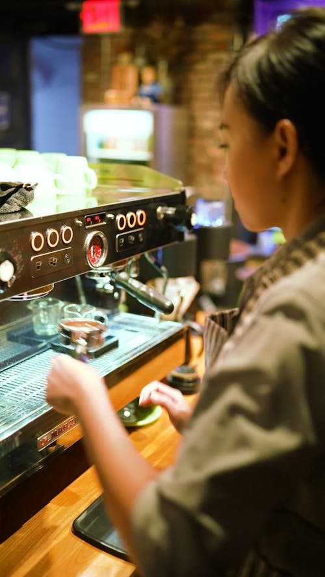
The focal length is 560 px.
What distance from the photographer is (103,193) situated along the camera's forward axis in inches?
51.7

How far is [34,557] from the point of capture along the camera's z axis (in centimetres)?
91

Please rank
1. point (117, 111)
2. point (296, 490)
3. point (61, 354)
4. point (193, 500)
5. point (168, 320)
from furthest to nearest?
1. point (117, 111)
2. point (168, 320)
3. point (61, 354)
4. point (296, 490)
5. point (193, 500)

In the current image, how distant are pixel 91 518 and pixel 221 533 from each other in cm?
55

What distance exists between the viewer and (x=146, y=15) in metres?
5.09

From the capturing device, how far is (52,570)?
89cm

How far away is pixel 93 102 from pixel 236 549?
18.3ft

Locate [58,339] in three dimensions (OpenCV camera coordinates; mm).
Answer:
(-239, 117, 1275)

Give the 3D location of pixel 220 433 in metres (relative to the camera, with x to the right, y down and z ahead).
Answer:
(0.06, 0.14, 0.53)

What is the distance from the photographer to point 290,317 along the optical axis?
21.2 inches

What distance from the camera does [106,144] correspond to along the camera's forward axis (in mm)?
5008

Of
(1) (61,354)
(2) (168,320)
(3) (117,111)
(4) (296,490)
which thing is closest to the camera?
(4) (296,490)

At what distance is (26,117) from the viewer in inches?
239

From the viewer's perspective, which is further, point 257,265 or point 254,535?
point 257,265

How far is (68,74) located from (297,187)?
6581mm

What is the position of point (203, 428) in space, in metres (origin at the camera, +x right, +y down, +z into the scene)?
(0.04, 0.14, 0.55)

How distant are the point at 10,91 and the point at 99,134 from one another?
1.54 metres

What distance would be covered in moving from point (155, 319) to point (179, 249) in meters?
0.22

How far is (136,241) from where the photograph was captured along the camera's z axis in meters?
1.23

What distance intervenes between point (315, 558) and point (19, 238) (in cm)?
60

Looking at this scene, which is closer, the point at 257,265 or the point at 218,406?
the point at 218,406

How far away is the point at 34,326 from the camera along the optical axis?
126 cm

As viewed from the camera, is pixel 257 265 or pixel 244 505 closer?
pixel 244 505
